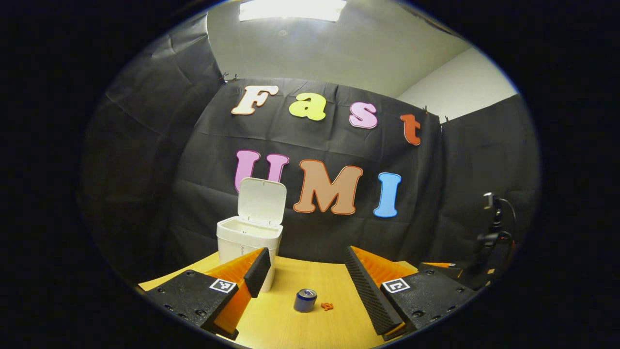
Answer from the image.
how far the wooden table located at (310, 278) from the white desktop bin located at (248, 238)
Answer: 39.7 cm
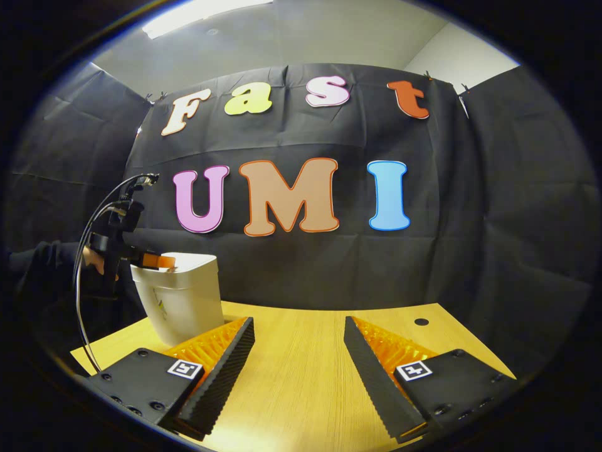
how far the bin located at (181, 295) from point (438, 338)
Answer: 71.5 cm
